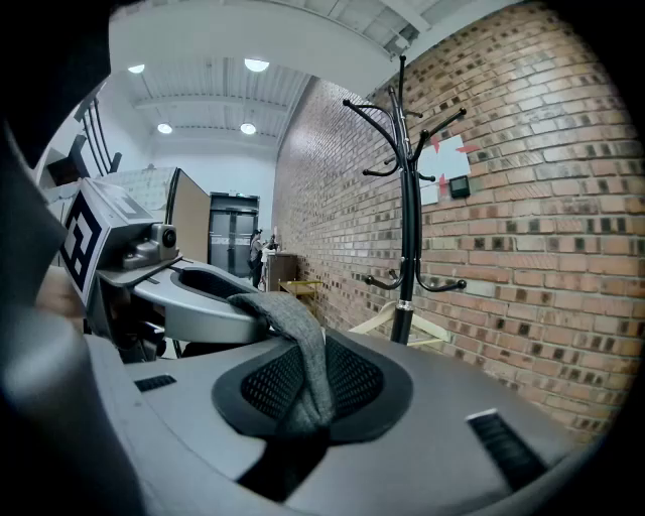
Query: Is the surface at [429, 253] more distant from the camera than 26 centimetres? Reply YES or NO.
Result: YES
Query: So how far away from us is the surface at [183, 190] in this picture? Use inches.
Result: 43.1
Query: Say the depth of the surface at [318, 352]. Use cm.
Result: 9.9
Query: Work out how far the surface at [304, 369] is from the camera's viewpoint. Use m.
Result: 0.095
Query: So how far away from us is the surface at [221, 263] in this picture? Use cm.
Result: 483.9
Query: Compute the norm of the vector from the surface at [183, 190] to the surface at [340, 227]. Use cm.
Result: 154.9
